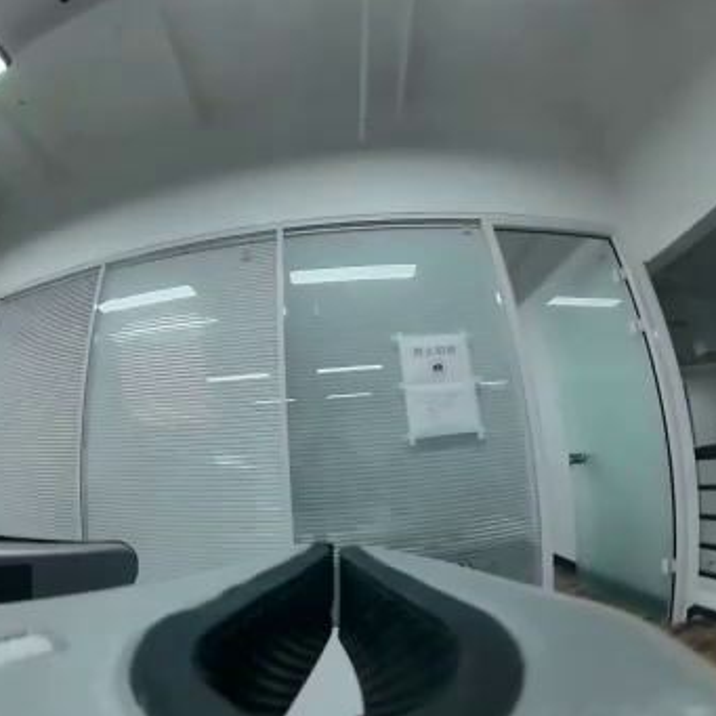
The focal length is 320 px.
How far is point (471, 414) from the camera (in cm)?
136.0
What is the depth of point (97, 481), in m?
1.40
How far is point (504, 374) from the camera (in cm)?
138.7
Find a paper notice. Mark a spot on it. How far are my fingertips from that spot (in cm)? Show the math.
Where the fingertips would meet: at (309, 540), depth ~ 10.7 cm
Paper notice: at (439, 395), depth ~ 138.5 cm
Forward = object depth - fingertip depth = 138.5 - 10.7 = 127.8 cm
Right of the fingertips ~ 50.5 cm
Down from the fingertips ~ -3.2 cm
Total distance = sqrt(forward**2 + right**2 + down**2) = sqrt(127.8**2 + 50.5**2 + (-3.2)**2) = 137.5 cm
